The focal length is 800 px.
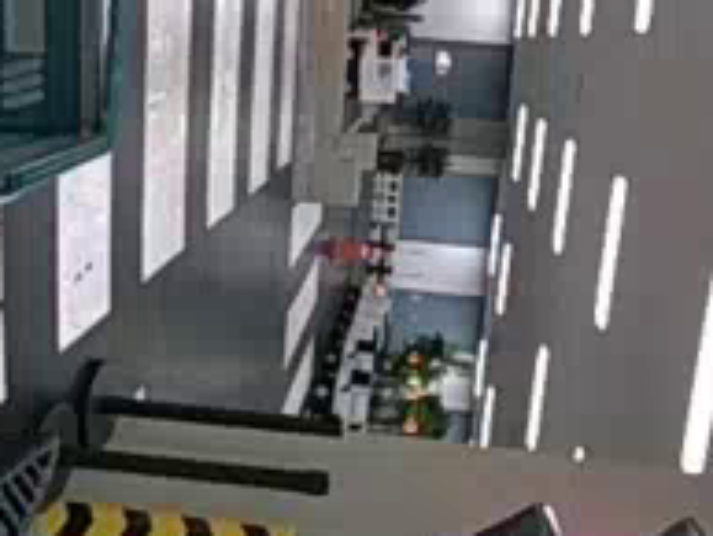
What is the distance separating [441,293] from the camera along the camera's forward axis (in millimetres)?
13664

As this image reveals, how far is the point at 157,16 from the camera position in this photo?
303.6cm

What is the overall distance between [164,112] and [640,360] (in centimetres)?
370.8

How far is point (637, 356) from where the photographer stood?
5.516 metres

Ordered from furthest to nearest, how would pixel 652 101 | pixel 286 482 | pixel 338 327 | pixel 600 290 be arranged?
pixel 338 327
pixel 600 290
pixel 652 101
pixel 286 482

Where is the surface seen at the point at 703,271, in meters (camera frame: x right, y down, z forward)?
(1.926, 0.017, 4.448)

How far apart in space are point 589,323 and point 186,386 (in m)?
4.138

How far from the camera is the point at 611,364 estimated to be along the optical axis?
20.360ft

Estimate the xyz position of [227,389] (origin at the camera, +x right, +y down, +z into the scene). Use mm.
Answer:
(-802, 749, 5054)

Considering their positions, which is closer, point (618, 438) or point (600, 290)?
point (618, 438)

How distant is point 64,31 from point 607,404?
20.412 ft

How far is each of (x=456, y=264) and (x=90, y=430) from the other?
36.326 ft

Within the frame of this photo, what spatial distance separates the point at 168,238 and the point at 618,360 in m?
3.800

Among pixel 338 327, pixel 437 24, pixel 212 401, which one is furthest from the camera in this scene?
pixel 437 24

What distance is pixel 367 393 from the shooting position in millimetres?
9961

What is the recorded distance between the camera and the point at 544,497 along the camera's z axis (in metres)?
2.881

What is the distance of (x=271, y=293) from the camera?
6.253 m

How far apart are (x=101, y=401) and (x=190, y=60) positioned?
154.6 centimetres

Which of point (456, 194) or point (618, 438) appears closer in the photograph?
point (618, 438)

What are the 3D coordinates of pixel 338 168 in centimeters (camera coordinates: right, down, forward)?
(-15.7, -85.4, 677.0)

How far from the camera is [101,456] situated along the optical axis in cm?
246.9

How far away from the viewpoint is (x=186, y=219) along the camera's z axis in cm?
372.4

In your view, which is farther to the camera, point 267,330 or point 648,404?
point 267,330
